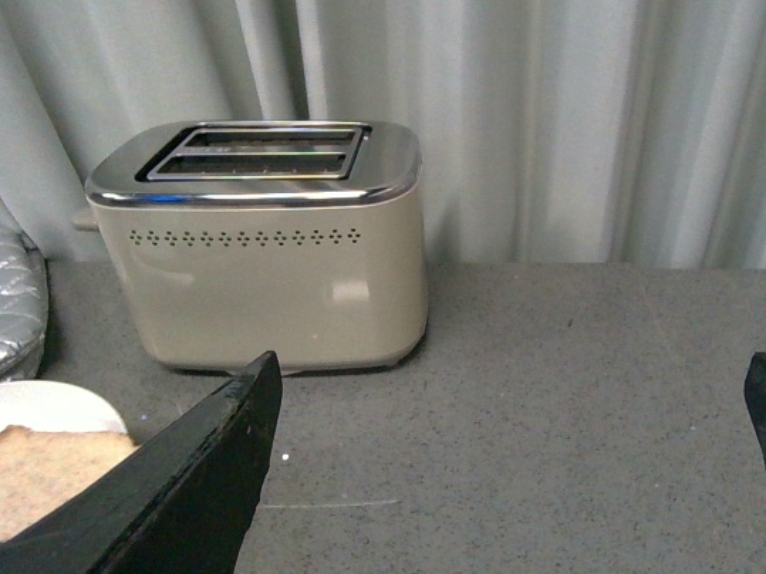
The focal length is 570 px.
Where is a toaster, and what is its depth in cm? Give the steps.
Pixel: (257, 236)
Endpoints: (110, 251), (423, 242)
Apparent size = sqrt((423 - 110)**2 + (251 - 242)**2) = 313 px
True size ~ 23.6 cm
Distance = focal length * true size / apparent size = 570 * 23.6 / 313 = 43.0 cm
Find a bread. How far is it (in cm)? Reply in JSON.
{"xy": [46, 466], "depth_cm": 34.8}
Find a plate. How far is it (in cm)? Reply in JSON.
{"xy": [39, 404], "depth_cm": 39.8}
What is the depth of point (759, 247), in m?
0.65
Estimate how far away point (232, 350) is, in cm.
46.8
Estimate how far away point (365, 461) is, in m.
0.42
